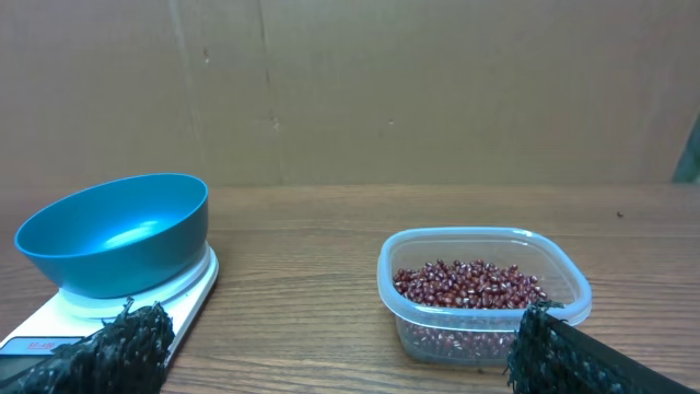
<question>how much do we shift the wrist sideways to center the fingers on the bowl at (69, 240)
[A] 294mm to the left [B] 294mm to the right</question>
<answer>[A] 294mm to the left</answer>
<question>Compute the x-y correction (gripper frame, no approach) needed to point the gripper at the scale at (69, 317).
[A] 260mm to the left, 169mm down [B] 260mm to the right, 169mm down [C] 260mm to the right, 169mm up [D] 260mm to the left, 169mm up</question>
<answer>[A] 260mm to the left, 169mm down</answer>
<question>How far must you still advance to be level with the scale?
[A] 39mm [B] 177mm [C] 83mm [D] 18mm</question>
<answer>[B] 177mm</answer>
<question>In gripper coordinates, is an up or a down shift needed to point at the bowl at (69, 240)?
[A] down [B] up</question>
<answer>[A] down</answer>
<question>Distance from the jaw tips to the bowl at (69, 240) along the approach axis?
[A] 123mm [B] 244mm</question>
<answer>[B] 244mm</answer>
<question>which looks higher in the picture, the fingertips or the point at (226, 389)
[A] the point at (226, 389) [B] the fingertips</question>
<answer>[B] the fingertips</answer>
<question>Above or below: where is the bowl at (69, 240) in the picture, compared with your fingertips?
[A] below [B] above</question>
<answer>[B] above</answer>
